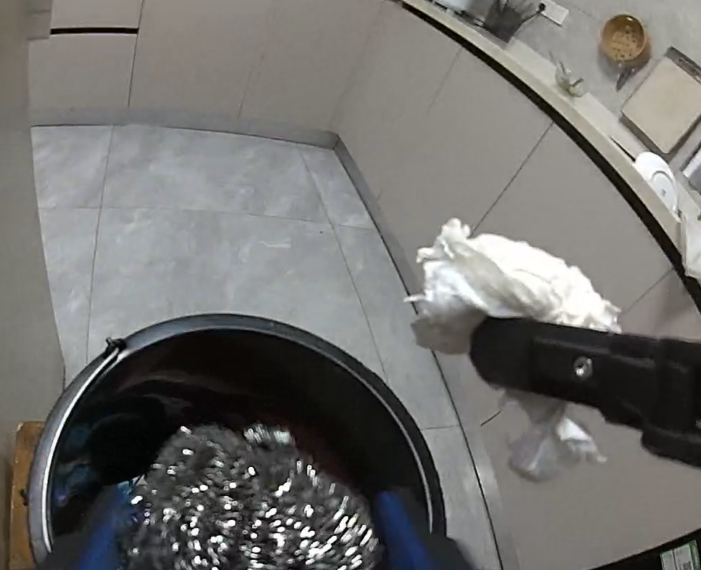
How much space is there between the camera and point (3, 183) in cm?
35.0

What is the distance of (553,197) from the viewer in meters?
0.94

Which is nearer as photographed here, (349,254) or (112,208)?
(112,208)

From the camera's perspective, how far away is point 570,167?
0.90 m

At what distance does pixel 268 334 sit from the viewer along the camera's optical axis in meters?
0.28

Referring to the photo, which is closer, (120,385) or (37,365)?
(120,385)

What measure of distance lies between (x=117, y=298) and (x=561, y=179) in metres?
1.10

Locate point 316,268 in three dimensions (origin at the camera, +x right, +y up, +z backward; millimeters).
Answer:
(-103, 51, -1372)

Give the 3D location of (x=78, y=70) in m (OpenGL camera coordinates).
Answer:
(-0.906, 0.849, -1.270)

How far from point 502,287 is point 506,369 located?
0.071 ft

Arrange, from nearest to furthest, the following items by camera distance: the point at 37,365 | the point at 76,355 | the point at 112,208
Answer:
the point at 37,365
the point at 76,355
the point at 112,208

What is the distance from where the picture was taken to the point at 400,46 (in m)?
1.43

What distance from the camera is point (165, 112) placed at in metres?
1.55

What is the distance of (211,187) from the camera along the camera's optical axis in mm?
1438

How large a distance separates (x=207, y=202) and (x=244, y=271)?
0.31 meters

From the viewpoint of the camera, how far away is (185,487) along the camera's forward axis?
86 millimetres

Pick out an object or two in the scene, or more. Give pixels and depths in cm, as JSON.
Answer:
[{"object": "bin", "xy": [418, 446], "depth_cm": 27.5}, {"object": "steel scrubber", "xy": [251, 540], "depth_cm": 7.9}]

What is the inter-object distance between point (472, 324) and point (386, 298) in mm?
1298
